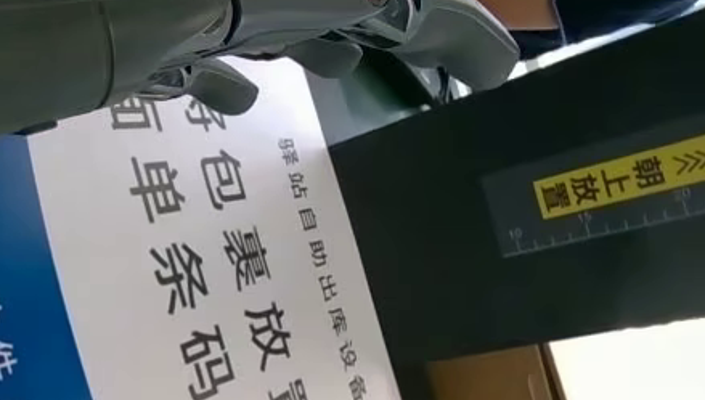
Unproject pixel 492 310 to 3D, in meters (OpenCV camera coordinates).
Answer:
(0.084, 0.067, 0.418)

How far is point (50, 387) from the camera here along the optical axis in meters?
0.24

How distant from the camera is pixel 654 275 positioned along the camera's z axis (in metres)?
0.37

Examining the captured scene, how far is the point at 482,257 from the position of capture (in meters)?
0.42

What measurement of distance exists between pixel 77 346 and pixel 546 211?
0.26 meters

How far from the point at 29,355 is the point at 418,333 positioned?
0.849 feet

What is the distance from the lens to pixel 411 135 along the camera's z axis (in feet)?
1.42

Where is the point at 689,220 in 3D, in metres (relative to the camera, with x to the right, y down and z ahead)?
(0.175, 0.011, 0.360)

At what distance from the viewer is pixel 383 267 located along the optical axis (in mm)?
450

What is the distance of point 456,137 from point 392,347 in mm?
144

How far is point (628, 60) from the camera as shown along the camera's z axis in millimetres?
368

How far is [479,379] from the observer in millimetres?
503

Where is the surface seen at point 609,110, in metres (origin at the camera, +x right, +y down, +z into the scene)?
(0.137, -0.048, 0.375)

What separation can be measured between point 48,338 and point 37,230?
0.04 meters

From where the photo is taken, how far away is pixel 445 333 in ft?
1.43

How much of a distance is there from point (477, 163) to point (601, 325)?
0.12m

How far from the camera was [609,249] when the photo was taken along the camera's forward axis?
1.253ft
